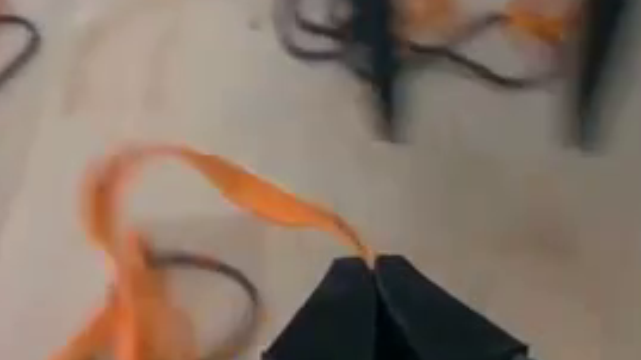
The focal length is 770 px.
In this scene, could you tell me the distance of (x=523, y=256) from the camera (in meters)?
0.228

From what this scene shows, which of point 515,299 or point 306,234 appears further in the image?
point 306,234

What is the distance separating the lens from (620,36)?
14.3 centimetres

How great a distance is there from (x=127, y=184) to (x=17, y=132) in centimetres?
5.9

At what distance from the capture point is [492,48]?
27.9 cm

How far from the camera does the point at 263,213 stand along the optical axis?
0.252m

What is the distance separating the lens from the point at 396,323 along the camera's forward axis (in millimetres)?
85

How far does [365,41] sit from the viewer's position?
0.151 metres

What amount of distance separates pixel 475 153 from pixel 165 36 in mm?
138

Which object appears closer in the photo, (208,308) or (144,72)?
(208,308)

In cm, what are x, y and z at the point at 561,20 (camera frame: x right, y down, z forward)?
(8.6, -5.7, 27.8)

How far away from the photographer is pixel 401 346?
3.29 inches

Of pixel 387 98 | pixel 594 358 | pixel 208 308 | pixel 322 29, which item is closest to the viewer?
pixel 387 98

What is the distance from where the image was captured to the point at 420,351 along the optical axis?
78 millimetres

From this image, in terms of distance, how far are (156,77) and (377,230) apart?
11.5cm

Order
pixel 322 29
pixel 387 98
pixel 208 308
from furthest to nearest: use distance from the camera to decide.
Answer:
pixel 322 29 → pixel 208 308 → pixel 387 98

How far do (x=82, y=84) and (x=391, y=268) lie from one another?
0.761 feet

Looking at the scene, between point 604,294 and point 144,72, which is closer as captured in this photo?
point 604,294

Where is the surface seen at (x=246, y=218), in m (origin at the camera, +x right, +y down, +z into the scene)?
(-0.024, 0.012, 0.253)

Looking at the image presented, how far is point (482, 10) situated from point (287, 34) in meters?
0.075

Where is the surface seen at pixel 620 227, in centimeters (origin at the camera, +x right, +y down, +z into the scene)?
(8.8, 1.4, 22.8)

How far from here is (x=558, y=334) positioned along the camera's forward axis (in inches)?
8.36

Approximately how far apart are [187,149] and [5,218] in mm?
68
